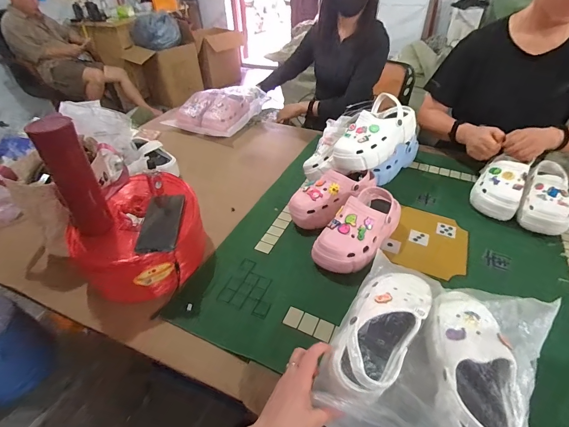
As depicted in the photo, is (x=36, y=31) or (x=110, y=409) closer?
(x=110, y=409)

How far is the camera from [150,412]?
1126mm

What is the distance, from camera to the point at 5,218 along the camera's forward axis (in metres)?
0.856

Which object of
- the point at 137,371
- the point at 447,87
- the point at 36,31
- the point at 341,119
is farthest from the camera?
the point at 36,31

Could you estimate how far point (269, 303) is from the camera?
0.642 meters

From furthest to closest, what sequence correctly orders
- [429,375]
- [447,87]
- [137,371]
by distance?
[137,371]
[447,87]
[429,375]

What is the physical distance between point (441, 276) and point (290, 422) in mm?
468

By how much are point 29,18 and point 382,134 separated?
7.915 feet

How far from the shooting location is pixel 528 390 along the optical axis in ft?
1.417

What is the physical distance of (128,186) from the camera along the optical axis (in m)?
0.763

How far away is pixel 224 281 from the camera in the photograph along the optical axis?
27.12 inches

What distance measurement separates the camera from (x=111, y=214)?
0.653 metres

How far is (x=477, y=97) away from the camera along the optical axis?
3.417 feet

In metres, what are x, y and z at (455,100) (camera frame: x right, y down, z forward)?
(0.587, -0.387, 1.083)

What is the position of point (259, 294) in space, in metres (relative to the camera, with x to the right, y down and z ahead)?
(-0.053, 0.171, 0.666)

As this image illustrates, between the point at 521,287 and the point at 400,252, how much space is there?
250 mm

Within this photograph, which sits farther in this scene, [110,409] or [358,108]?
[110,409]

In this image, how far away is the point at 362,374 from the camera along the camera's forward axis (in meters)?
0.437

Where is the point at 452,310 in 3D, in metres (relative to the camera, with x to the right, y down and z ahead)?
(0.284, 0.164, 0.533)

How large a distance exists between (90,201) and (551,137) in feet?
3.813

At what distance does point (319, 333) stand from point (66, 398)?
1174 mm

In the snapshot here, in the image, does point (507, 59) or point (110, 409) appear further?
point (110, 409)

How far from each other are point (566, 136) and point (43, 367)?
6.457ft
